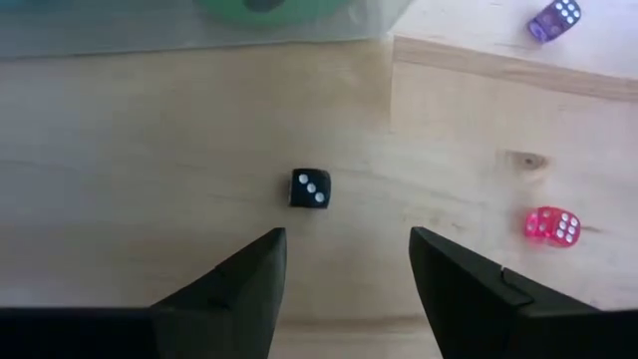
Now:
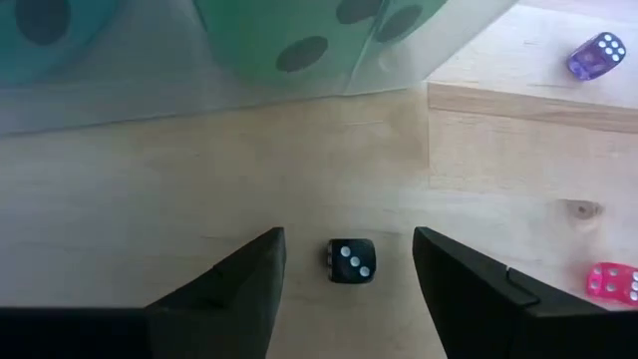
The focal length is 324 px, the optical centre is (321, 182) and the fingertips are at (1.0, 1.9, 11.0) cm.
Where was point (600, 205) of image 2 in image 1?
[546, 159]
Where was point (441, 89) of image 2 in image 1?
[407, 42]
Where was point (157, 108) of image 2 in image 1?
[136, 43]
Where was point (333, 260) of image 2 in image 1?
[292, 188]
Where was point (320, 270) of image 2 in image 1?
[280, 199]
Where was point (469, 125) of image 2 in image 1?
[431, 77]
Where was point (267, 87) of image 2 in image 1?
[239, 28]
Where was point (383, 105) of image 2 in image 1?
[350, 53]
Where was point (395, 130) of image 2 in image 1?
[360, 78]
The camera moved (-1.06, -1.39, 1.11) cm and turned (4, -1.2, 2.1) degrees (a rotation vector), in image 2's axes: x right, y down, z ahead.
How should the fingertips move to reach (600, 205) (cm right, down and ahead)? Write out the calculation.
Match in image 1: (546, 159)
Lens distortion: small
With the camera's turn undone = (546, 159) rotated by (-4, 1.2, -2.1) degrees = (555, 173)
Disparity in x = 555 − 600 = -45 px
Pixels from centre = 555 − 321 = 234 px
Depth = (focal length × move right − pixels from centre × move ahead) ÷ disparity = (324 × (-1.06) − 234 × 1.11) ÷ (-45) = (-343.44 − 259.74) ÷ (-45) = -603.18 ÷ (-45) = 13.4 cm
Right of the camera ≈ 11.7 cm
Down from the camera ≈ 1.0 cm
From the fingertips = (right, down, depth) − fingertips = (11.7, 1.0, 13.4) − (1.0, 1.9, 11.0) = (10.7, -0.9, 2.4) cm
Between the fingers? no
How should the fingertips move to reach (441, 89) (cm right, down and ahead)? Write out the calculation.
Match in image 1: (407, 42)
Lens distortion: small
With the camera's turn undone = (407, 42) rotated by (-4, 1.2, -2.1) degrees = (407, 64)
Disparity in x = 407 − 441 = -34 px
Pixels from centre = 407 − 321 = 86 px
Depth = (focal length × move right − pixels from centre × move ahead) ÷ disparity = (324 × (-1.06) − 86 × 1.11) ÷ (-34) = (-343.44 − 95.46) ÷ (-34) = -438.9 ÷ (-34) = 12.9 cm
Right of the camera = (x − centre x) × depth ÷ focal length = (441 − 321) × 12.9 ÷ 324 = 4.8 cm
Down from the camera = (y − centre y) × depth ÷ focal length = (89 − 182) × 12.9 ÷ 324 = -3.7 cm
From the fingertips = (right, down, depth) − fingertips = (4.8, -3.7, 12.9) − (1.0, 1.9, 11.0) = (3.8, -5.6, 1.9) cm
Between the fingers? no
